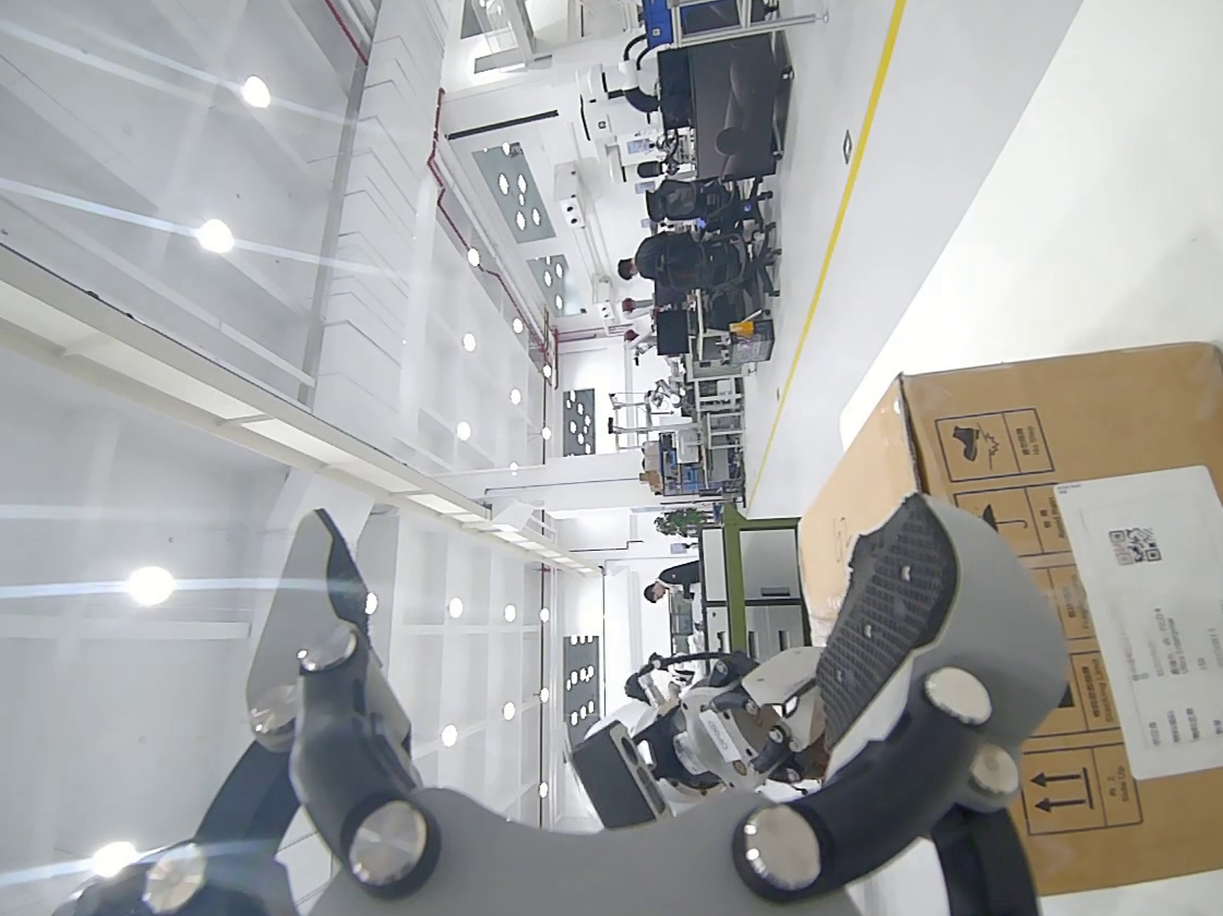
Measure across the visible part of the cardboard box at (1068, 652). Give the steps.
Real size ≈ 23.6 cm
Opposite edges: (1023, 364), (1105, 885)
Size in pixels = √((1105 - 1023)² + (885 - 364)²) = 527 px
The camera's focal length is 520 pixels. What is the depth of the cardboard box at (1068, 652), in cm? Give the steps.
Distance from the camera = focal length × real size / size in pixels = 520 × 23.6 / 527 = 23.3 cm
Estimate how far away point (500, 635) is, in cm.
633.5
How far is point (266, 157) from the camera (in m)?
3.99
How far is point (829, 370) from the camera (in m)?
3.27
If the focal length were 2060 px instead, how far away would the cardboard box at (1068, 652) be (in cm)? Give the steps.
Distance from the camera = focal length × real size / size in pixels = 2060 × 23.6 / 527 = 92.3 cm
